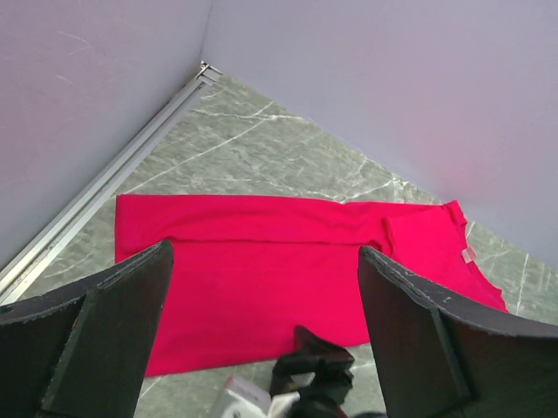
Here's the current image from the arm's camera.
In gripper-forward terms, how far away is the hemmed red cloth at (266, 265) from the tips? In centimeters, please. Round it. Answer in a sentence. I'd say 18 centimeters.
